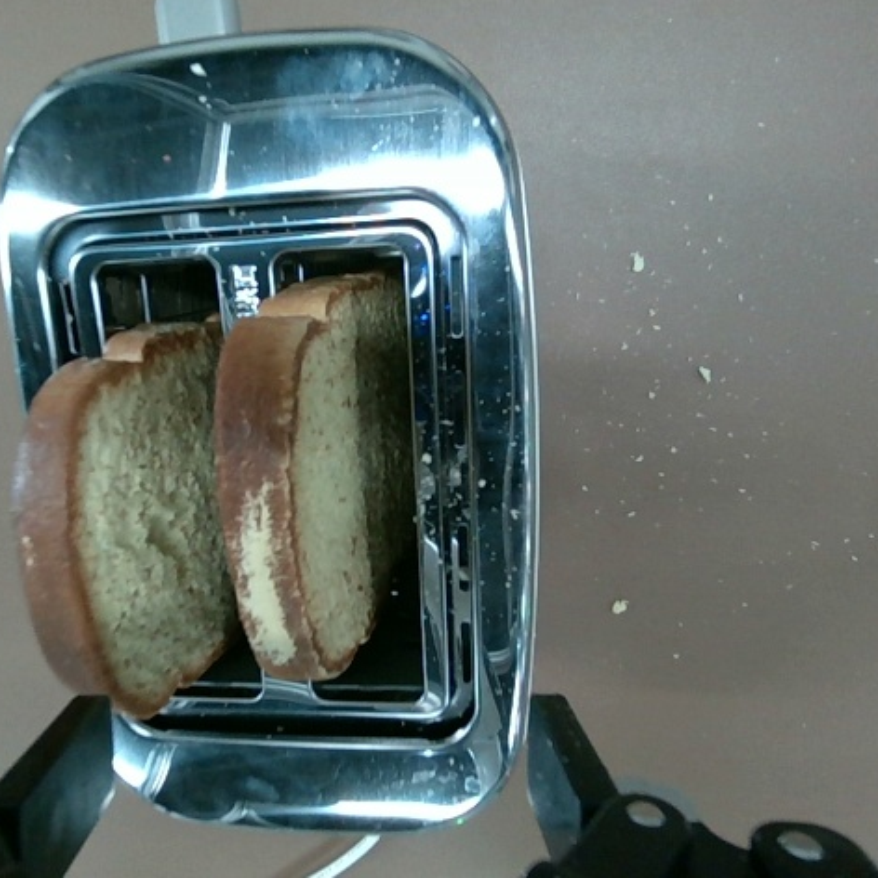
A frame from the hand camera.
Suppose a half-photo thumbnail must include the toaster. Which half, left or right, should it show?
left
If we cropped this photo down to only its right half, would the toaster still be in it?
no
